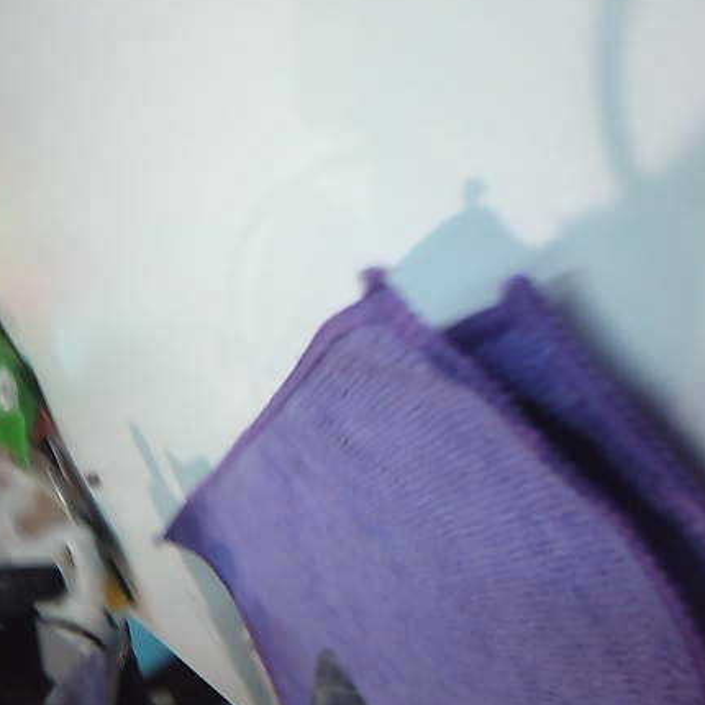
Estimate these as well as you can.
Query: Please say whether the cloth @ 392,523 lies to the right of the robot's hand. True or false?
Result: True
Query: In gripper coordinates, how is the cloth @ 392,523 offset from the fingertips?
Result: Right: 0.037 m, down: 0.064 m, forward: 0.092 m
